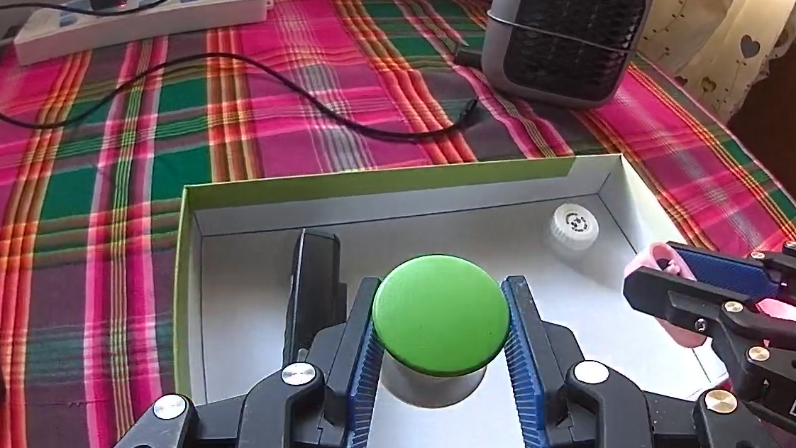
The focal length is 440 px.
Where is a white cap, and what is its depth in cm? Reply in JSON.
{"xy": [574, 228], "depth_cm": 22.2}
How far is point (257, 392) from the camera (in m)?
0.071
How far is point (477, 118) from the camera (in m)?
0.307
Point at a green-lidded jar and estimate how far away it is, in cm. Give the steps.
Location: (440, 312)
Endpoints: (378, 340), (509, 318)
Size in pixels = √((509 - 378)² + (340 - 318)²) = 133 px
Actual size ≈ 3.1 cm
Depth = focal length · actual size / size in pixels = 440 · 3.1 / 133 = 10.3 cm
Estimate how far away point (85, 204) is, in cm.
18.1
